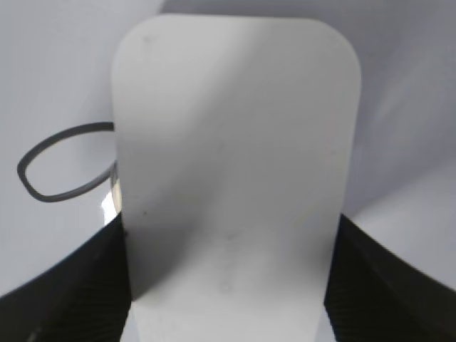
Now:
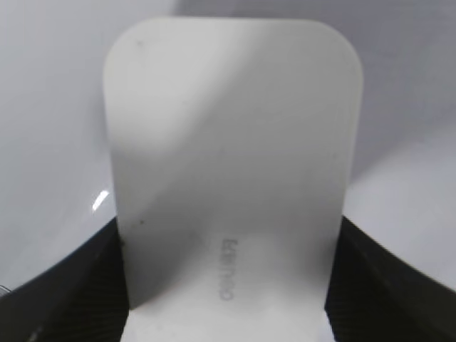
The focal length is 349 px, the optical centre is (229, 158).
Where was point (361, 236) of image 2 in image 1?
on the gripper
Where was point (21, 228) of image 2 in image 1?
out of view
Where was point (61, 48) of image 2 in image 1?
out of view
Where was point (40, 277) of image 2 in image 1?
on the gripper
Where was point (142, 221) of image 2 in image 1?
moved
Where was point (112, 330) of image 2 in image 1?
on the gripper
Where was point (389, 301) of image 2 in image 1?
on the gripper
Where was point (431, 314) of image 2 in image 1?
on the gripper
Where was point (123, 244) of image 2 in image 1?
on the gripper
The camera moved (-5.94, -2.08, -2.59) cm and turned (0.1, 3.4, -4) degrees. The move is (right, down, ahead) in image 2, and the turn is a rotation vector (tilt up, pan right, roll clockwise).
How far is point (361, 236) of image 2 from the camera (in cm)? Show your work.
Same point in image 1: it moves with the camera, so can't triangulate
Depth ≈ 9.5 cm
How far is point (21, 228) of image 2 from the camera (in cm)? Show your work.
Same point in image 1: out of view, so can't triangulate
Depth ≈ 18.6 cm
